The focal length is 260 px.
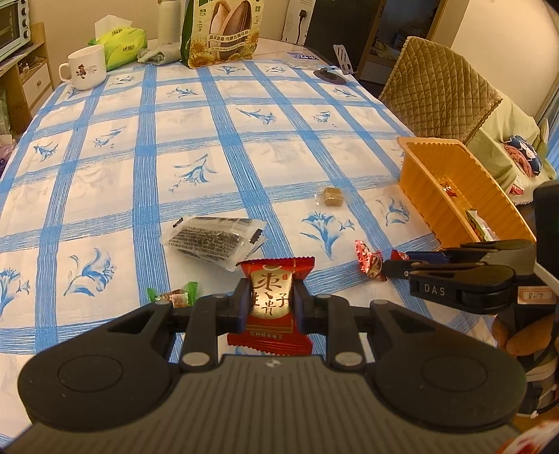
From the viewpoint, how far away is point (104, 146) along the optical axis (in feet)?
0.980

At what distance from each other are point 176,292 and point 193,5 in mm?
517

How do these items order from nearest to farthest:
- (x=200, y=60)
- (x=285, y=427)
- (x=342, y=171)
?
(x=285, y=427) < (x=342, y=171) < (x=200, y=60)

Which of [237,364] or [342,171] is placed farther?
[342,171]

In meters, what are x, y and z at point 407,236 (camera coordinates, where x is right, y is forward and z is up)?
(0.168, 0.294, -0.020)

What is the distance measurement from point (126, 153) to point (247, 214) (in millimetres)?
186

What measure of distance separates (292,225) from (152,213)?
14.7 cm

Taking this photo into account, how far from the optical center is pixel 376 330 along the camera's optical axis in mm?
83

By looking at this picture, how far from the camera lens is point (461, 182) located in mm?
388

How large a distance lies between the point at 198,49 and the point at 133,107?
0.219m

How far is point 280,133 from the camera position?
37.4cm

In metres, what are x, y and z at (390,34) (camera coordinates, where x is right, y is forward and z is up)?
(1.850, 3.012, 2.935)

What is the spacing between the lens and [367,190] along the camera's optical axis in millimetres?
332

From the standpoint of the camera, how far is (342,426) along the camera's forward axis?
38 mm

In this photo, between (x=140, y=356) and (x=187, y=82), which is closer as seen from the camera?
(x=140, y=356)

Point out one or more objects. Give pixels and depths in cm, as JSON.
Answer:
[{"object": "red date-candy packet", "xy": [270, 304], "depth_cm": 13.4}]

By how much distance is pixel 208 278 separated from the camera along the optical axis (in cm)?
21.9

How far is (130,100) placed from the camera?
0.380m
